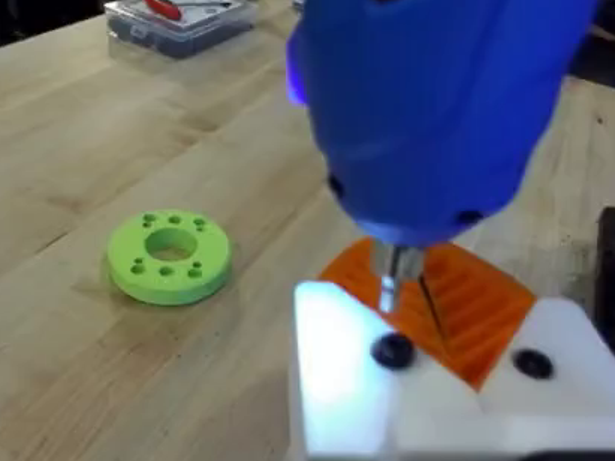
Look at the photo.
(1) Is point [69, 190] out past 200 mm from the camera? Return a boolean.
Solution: true
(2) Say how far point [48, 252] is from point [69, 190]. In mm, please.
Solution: 80 mm
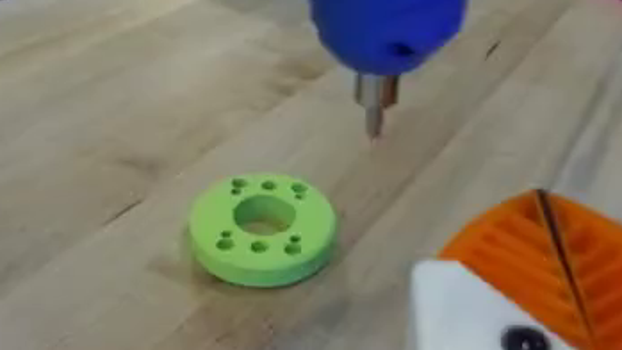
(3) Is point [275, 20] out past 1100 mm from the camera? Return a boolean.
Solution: false
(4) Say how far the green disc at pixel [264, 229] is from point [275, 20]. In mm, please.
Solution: 320 mm
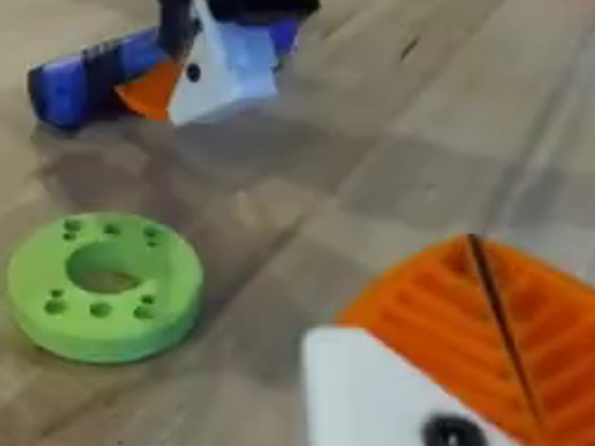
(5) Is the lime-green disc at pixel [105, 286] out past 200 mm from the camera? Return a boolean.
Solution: true
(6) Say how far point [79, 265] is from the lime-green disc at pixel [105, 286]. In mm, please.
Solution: 16 mm
